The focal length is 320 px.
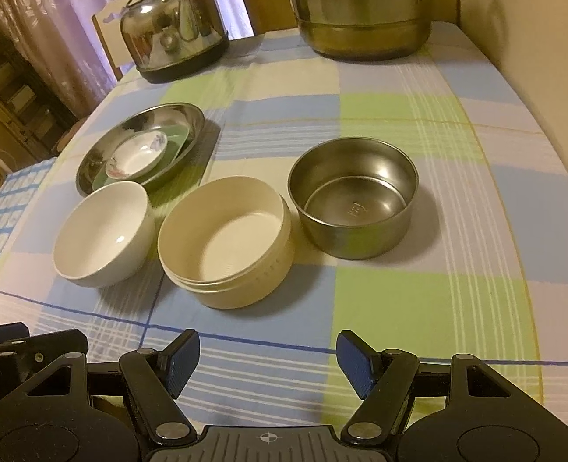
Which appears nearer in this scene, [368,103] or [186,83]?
[368,103]

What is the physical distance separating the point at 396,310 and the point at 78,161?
0.580 metres

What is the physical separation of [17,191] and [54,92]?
1.160m

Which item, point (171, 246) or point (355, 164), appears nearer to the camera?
point (171, 246)

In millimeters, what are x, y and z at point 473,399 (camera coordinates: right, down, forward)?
(45, 38, 60)

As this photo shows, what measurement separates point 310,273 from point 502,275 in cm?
17.4

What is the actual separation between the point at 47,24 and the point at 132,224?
6.854 feet

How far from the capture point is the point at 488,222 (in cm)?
27.3

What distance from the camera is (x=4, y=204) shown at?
1.122 meters

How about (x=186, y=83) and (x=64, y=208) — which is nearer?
(x=64, y=208)

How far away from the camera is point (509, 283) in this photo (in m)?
0.232

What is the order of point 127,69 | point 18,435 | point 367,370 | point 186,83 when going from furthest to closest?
point 127,69 → point 186,83 → point 367,370 → point 18,435

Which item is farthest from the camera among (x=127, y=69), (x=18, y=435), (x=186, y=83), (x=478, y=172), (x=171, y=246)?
(x=127, y=69)

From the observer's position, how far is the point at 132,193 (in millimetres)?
327

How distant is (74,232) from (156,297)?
0.131 metres

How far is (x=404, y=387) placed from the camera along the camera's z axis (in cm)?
7.3

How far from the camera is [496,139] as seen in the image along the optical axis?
0.338m

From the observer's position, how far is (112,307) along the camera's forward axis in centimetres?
30.5

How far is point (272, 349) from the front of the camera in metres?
0.246

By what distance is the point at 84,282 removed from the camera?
0.266 metres

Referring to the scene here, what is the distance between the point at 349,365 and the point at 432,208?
0.760 ft

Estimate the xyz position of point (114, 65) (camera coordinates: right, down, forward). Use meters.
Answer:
(-0.964, -0.993, 1.553)

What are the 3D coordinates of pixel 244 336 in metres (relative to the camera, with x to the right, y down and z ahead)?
(-0.032, 0.086, 0.258)
